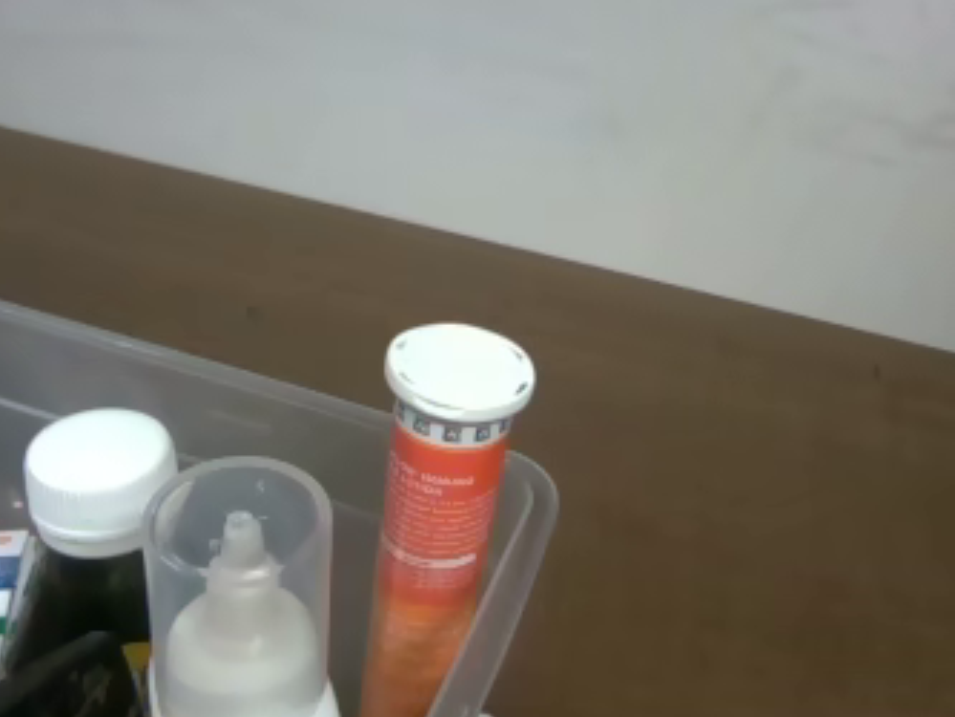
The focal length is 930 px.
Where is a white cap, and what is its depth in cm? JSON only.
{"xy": [104, 457], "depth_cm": 20.7}
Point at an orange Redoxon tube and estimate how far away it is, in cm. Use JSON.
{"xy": [460, 371], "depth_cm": 21.7}
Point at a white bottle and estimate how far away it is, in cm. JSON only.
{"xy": [242, 701], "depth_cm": 16.1}
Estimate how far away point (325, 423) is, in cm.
26.3
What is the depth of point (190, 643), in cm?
15.6
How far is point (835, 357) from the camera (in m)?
0.593
